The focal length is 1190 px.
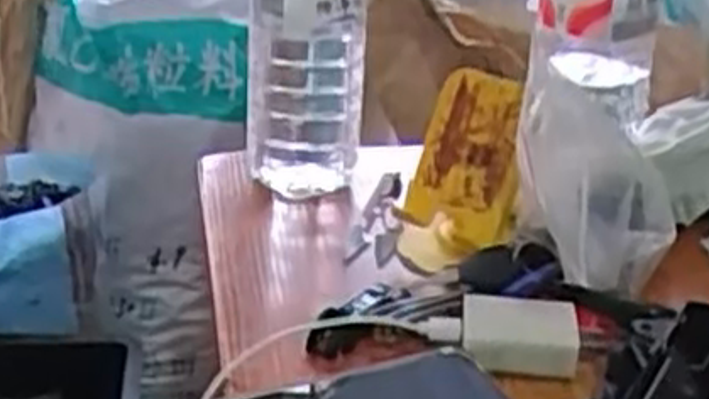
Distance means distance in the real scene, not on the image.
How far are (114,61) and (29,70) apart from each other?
0.123 metres

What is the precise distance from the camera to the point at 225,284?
0.599m

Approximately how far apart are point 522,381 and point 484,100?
0.489ft

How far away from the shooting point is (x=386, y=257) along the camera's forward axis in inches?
24.94

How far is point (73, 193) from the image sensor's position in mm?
1100

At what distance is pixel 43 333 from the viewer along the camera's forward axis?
43.02 inches

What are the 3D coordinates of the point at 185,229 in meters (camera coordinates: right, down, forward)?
(-0.175, 0.031, 1.222)

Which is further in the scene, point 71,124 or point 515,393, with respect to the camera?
point 71,124

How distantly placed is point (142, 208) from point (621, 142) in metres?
0.673

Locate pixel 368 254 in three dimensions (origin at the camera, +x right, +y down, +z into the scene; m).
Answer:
(0.007, 0.029, 0.638)

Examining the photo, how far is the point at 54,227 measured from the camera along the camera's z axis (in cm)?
107.5

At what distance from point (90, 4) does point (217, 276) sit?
2.593ft

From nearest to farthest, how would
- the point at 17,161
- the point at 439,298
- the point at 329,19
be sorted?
the point at 439,298, the point at 329,19, the point at 17,161

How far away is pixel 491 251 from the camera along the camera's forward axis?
1.973 ft

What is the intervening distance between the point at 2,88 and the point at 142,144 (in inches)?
8.42

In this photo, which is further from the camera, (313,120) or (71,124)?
(71,124)

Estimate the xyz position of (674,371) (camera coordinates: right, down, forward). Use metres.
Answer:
(0.122, 0.066, 0.460)

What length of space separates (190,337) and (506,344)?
2.541 ft

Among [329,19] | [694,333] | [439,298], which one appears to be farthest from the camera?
[329,19]

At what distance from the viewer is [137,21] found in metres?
1.272

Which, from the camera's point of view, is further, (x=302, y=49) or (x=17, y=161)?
(x=17, y=161)

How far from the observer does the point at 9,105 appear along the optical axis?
1.302 m

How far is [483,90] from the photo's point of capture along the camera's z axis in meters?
0.615
